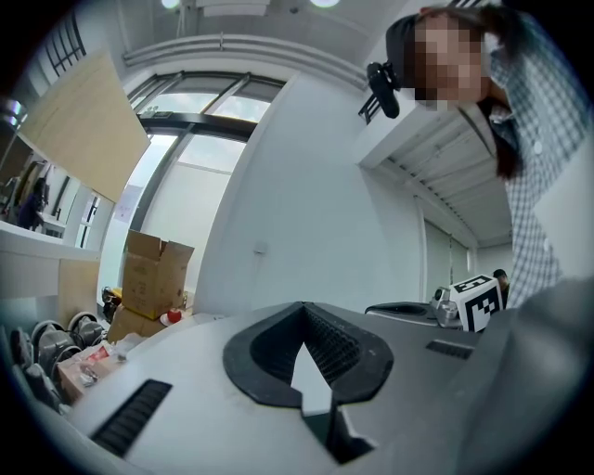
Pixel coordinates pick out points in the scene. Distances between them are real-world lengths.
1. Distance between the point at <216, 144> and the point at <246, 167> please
Around 84.3 cm.
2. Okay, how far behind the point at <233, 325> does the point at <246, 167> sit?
Around 95.2 cm.
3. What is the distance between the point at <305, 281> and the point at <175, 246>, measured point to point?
Around 84.9 cm.
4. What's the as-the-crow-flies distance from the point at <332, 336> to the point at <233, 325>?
Around 6.1 cm.
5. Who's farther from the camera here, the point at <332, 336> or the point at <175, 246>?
The point at <175, 246>.
